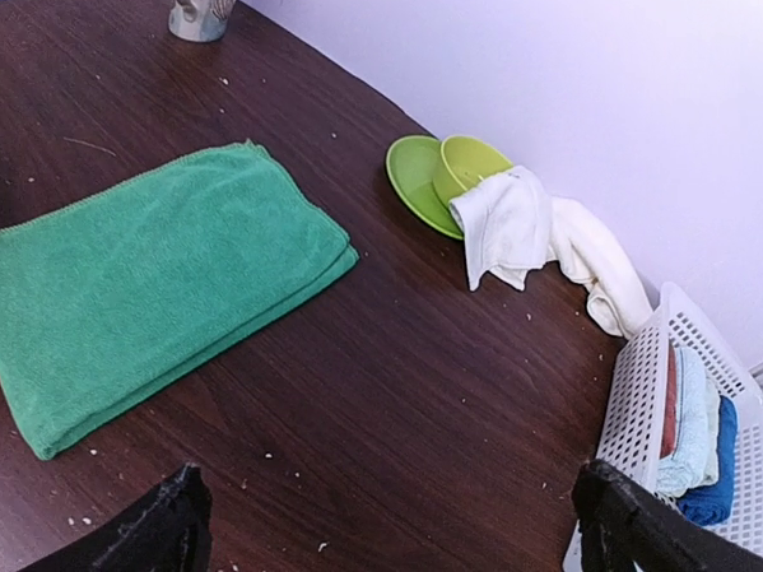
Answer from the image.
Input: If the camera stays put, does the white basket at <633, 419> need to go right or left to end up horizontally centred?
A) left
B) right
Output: A
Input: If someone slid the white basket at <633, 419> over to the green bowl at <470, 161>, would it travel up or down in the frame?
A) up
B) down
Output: A
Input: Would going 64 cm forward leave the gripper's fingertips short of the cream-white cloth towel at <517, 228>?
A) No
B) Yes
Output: A
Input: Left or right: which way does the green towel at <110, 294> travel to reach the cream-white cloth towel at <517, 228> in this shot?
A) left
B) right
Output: B
